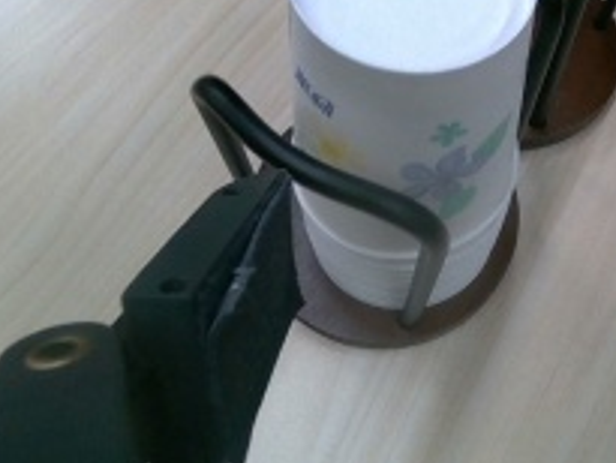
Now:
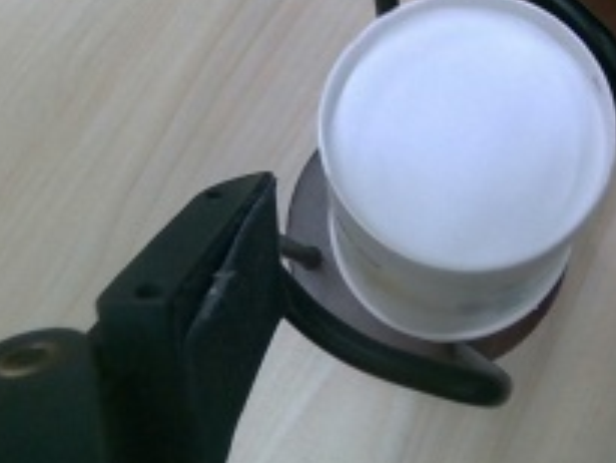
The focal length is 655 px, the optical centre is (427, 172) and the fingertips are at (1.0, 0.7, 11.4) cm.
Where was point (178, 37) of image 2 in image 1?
[164, 39]
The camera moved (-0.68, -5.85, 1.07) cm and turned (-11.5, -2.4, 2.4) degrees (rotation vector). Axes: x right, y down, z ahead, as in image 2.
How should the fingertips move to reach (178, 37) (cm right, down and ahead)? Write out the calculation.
Match in image 1: (164, 39)
Lens distortion: small
With the camera's turn undone = (164, 39) rotated by (11.5, 2.4, -2.4) degrees = (172, -91)
Disparity in y = -91 - 37 = -128 px
Pixels from centre = -91 - 172 = -263 px
Depth = (focal length × move down - pixels from centre × move ahead) / disparity = (655 × (-5.85) - (-263) × 1.07) / (-128) = (-3831.75 - (-281.41)) / (-128) = -3550.34 / (-128) = 27.7 cm
Right of the camera = (x - centre x) × depth / focal length = (178 - 427) × 27.7 / 655 = -10.5 cm
Down from the camera = (y - centre y) × depth / focal length = (37 - 172) × 27.7 / 655 = -5.7 cm
Offset = (right, down, depth) - fingertips = (-10.5, -5.7, 27.7) - (1.0, 0.7, 11.4) = (-11.5, -6.4, 16.3) cm
Would the fingertips close on that exact spot? no
